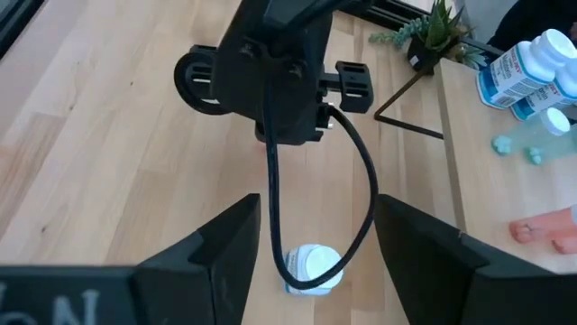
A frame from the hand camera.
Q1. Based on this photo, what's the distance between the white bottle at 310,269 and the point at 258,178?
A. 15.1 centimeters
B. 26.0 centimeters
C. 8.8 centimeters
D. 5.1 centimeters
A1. A

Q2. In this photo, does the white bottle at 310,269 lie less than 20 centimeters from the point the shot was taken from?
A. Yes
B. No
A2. B

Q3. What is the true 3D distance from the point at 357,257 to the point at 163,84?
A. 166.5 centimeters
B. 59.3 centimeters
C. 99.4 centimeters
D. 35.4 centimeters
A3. D

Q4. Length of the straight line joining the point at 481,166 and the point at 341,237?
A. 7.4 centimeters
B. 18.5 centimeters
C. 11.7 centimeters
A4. B

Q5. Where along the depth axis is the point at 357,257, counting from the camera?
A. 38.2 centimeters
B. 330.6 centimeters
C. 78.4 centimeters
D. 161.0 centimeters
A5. A

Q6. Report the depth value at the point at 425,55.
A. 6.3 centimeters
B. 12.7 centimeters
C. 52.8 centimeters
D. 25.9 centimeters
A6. C

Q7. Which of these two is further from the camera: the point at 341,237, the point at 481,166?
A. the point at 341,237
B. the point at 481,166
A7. A

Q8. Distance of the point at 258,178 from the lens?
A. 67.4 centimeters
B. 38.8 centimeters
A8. B

